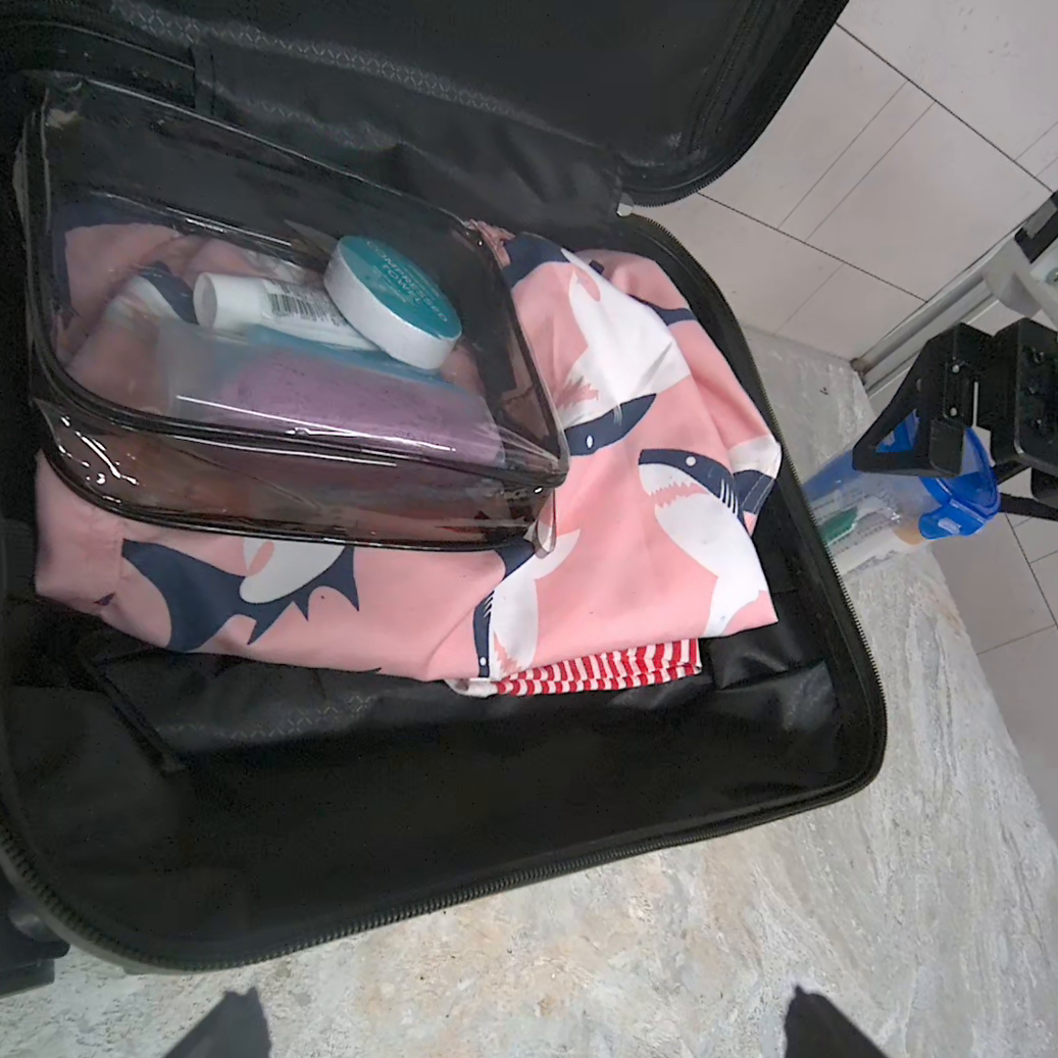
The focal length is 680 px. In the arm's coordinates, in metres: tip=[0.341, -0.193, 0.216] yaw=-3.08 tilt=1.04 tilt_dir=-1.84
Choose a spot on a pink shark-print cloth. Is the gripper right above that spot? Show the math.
Pink shark-print cloth: at (646, 573)
Where the gripper would land: (244, 1028)
Error right in the picture ~ 0.122 m
Error up in the picture ~ 0.164 m
Picture right, in the arm's axes = (cos(yaw), sin(yaw)) = (cos(-3.08), sin(-3.08)) = (-0.998, -0.062)
Picture up, in the arm's axes = (-sin(yaw), cos(yaw)) = (0.062, -0.998)
Move = error right * picture right + error up * picture up = 0.122 * (-0.998, -0.062) + 0.164 * (0.062, -0.998) = (-0.112, -0.171) m
Target = tip + move = (0.341, -0.193) + (-0.112, -0.171) = (0.229, -0.364) m
Length of the move = sqrt((-0.112)**2 + (-0.171)**2) = 0.204 m
Lined up (within 0.02 m)? 0.204 >= 0.02, so no
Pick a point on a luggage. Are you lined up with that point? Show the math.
Luggage: at (231, 811)
Where the gripper would land: (244, 1028)
Error right in the picture ~ -0.023 m
Error up in the picture ~ 0.062 m
Picture right, in the arm's axes = (cos(yaw), sin(yaw)) = (cos(-3.08), sin(-3.08)) = (-0.998, -0.062)
Picture up, in the arm's axes = (-sin(yaw), cos(yaw)) = (0.062, -0.998)
Move = error right * picture right + error up * picture up = -0.023 * (-0.998, -0.062) + 0.062 * (0.062, -0.998) = (0.027, -0.060) m
Target = tip + move = (0.341, -0.193) + (0.027, -0.060) = (0.368, -0.253) m
Length of the move = sqrt(0.027**2 + (-0.060)**2) = 0.066 m
Lined up (within 0.02 m)? 0.066 >= 0.02, so no
